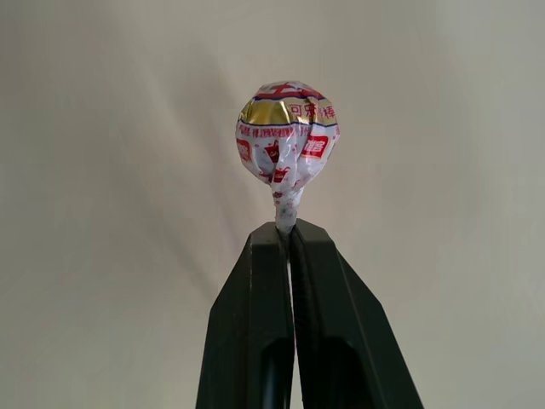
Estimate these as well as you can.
[INFO] the pinkish-gold lollipop at (287, 141) distance from the spot at pixel (297, 131): 0.3 cm
[INFO] the pinkish-gold lollipop at (287, 141) depth: 8.0 cm
[INFO] straight-line distance the spot at pixel (324, 253) to the spot at pixel (320, 149): 2.6 cm
[INFO] viewer distance to the spot at pixel (324, 253): 7.7 cm
[INFO] 3D dist the spot at pixel (275, 232) to the spot at pixel (172, 244): 5.0 cm
[INFO] camera-to-spot at pixel (172, 244) distance: 12.2 cm
[INFO] the spot at pixel (297, 131) distance to camera: 7.9 cm
[INFO] estimated depth of the spot at pixel (275, 232): 8.9 cm
